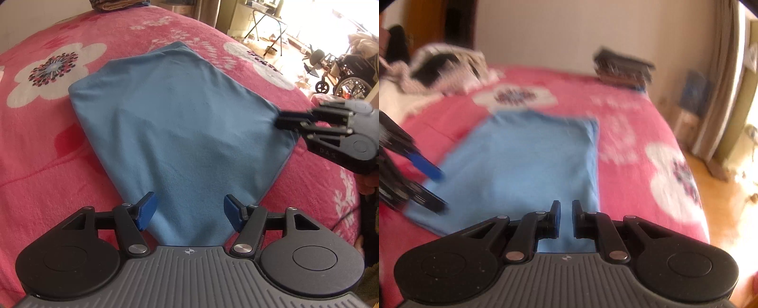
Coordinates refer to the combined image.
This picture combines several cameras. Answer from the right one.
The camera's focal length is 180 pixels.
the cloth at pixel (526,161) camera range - 0.239m.
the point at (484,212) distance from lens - 0.168m.
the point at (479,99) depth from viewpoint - 0.441m.
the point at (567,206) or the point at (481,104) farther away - The point at (481,104).
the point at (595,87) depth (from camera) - 0.663m.
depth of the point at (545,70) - 0.871m.
